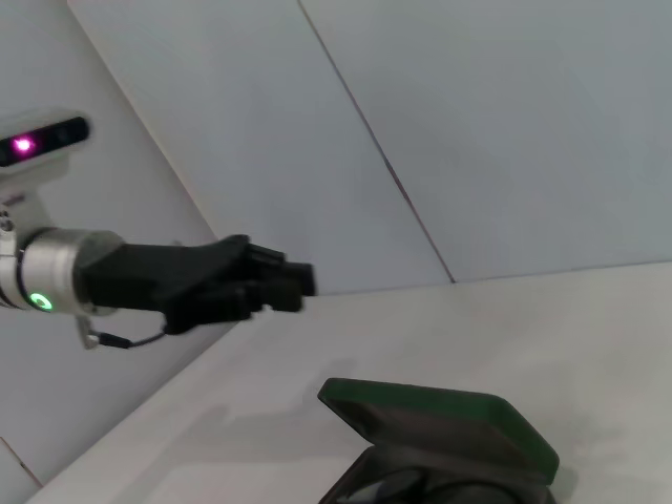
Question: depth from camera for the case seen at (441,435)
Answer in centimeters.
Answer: 42.1

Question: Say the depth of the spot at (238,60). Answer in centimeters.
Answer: 75.9

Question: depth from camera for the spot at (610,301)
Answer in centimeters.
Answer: 58.4

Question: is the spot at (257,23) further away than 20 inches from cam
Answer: yes

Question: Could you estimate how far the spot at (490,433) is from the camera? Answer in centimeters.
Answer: 38.0

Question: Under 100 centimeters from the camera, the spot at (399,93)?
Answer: yes

